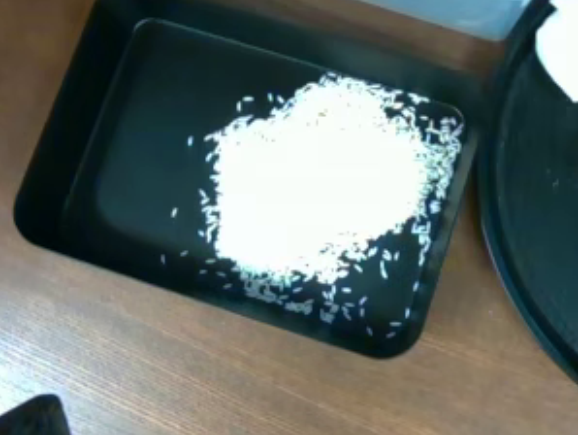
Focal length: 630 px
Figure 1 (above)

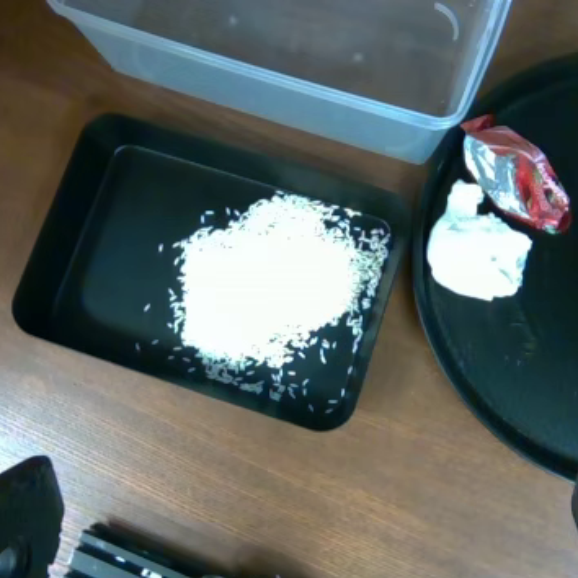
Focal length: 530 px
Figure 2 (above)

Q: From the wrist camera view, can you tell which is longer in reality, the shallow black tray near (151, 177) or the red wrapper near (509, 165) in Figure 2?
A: The shallow black tray.
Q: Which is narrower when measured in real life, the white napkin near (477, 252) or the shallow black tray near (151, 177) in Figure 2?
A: The white napkin.
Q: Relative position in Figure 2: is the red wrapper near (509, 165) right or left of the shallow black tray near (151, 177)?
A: Right.
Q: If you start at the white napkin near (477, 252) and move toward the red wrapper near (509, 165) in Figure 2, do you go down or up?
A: Up.
